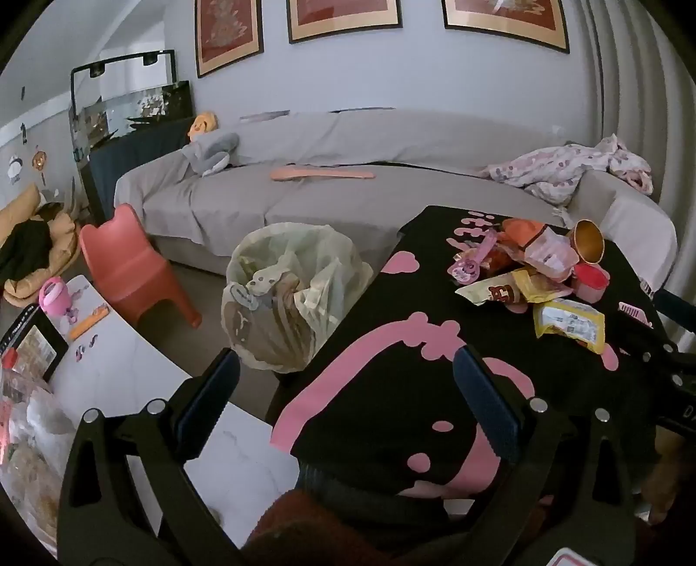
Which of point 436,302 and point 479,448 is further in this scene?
point 436,302

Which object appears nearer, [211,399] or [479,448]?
[211,399]

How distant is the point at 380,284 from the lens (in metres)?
0.388

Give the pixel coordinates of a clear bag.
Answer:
(283,296)

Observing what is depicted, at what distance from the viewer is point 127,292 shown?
2.383ft

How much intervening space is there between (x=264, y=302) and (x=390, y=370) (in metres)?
0.191

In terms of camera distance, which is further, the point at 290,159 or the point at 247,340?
the point at 290,159

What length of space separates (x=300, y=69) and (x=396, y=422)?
1762mm

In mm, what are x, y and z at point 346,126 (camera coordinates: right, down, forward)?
(7, -742, 1166)

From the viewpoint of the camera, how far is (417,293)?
1.189 feet

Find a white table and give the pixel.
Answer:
(122, 374)

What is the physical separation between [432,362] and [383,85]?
143.4cm

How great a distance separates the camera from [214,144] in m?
1.372

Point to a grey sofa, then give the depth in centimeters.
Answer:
(348,186), 91.1 centimeters

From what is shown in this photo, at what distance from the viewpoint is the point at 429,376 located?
24.6 cm

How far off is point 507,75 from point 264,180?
1325 mm

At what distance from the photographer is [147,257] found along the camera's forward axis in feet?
2.954

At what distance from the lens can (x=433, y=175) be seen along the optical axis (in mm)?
980

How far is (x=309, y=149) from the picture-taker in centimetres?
128.2

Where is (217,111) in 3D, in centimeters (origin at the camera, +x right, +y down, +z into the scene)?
(-98.7, -128.7, 159.5)
